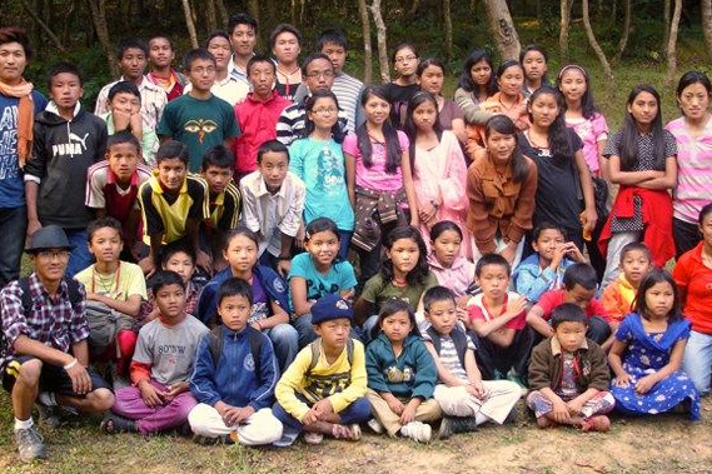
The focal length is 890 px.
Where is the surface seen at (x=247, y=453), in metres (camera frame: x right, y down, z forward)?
(-0.55, 1.10, 4.49)

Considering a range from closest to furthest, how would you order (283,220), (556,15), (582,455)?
1. (582,455)
2. (283,220)
3. (556,15)

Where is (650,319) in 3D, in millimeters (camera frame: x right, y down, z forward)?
(1690, 475, 5096)

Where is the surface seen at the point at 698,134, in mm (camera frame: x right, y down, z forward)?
(2268, -679, 5863)

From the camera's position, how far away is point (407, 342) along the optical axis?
4992mm

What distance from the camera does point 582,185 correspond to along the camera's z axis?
605cm

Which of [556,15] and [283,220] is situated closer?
[283,220]

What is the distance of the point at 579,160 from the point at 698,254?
3.28 ft

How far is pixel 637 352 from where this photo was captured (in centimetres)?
512

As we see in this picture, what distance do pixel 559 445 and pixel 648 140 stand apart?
2.31 meters

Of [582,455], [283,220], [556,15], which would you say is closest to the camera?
[582,455]

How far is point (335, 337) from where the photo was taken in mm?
4684

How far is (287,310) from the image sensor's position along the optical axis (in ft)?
17.3

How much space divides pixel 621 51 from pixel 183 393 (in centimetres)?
1082

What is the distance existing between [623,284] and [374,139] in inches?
73.2

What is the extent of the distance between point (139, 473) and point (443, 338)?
1.84 metres

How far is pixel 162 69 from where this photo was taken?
6.38m

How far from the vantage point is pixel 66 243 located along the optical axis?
4540 mm

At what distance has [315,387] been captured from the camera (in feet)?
15.7

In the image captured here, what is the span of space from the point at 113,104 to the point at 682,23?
13.4 m

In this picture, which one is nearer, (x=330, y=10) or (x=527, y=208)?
(x=527, y=208)

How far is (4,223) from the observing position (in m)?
5.35

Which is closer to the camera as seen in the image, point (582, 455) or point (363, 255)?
point (582, 455)
